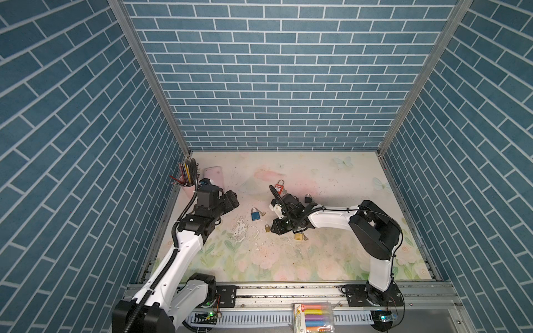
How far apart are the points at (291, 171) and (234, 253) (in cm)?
51.8
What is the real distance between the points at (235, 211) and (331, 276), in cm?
50.0
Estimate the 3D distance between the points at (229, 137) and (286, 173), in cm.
39.6
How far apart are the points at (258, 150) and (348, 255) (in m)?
0.760
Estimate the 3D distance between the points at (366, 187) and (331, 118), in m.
0.412
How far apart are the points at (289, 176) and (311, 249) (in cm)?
39.4
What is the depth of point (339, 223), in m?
0.577
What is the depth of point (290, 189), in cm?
106.0
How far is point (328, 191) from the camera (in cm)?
105.4
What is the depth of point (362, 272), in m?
0.787
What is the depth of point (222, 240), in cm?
88.2
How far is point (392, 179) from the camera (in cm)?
115.6
